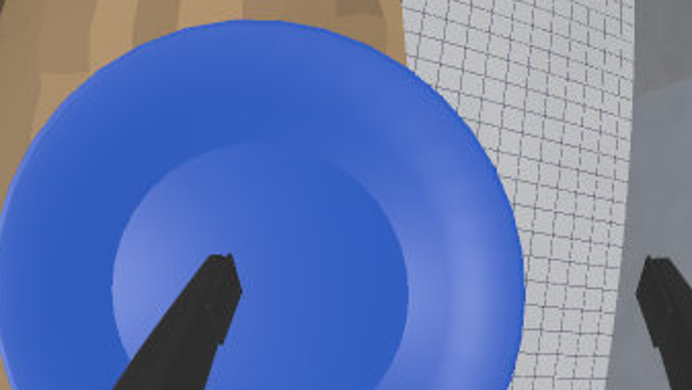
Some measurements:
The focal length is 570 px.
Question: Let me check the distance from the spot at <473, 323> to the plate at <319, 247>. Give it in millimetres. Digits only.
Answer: 77

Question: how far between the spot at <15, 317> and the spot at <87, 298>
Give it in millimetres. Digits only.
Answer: 33

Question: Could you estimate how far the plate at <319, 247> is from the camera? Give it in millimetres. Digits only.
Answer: 250

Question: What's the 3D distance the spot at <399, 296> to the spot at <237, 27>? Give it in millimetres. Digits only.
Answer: 138

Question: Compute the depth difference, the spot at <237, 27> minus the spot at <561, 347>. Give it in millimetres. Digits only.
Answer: -46

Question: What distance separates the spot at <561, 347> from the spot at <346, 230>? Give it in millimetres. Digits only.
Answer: 131

